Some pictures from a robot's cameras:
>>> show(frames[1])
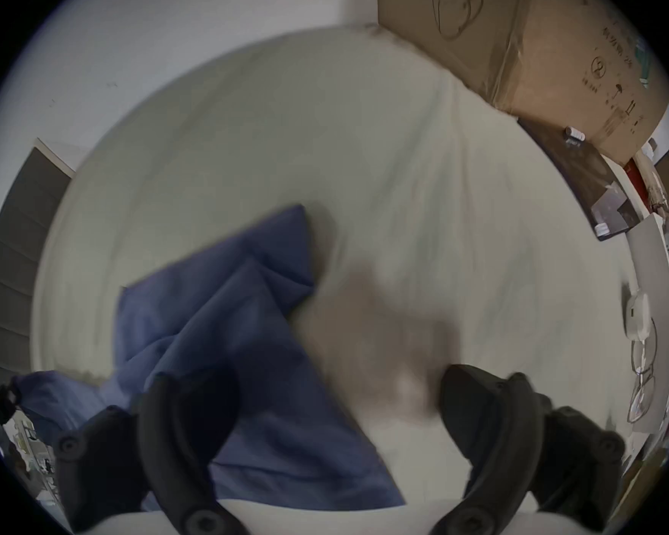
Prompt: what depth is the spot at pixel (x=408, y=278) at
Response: 9.9 cm, roughly.

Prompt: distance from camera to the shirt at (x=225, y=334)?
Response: Roughly 7.2 cm from the viewpoint.

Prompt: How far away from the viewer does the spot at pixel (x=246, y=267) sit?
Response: Around 8.3 cm.

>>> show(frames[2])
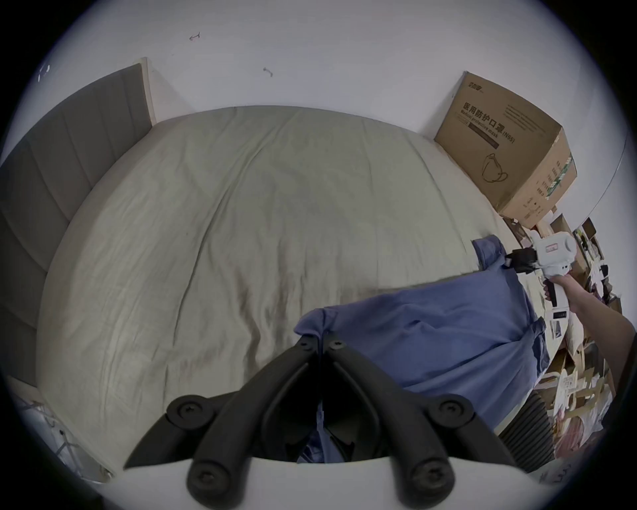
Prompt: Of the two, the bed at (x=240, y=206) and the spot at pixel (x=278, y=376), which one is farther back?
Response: The bed at (x=240, y=206), I'd say.

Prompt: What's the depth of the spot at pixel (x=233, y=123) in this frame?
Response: 49.7 cm or so.

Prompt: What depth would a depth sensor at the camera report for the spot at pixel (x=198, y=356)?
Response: Its depth is about 16.5 cm.

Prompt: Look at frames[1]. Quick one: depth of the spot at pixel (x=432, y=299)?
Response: About 9.5 cm.

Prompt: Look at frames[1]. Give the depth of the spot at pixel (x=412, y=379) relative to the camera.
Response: Estimated at 8.3 cm.

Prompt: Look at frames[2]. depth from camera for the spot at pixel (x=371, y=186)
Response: The spot at pixel (x=371, y=186) sits about 38.0 cm away.

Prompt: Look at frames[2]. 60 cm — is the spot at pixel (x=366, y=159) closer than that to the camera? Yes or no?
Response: yes

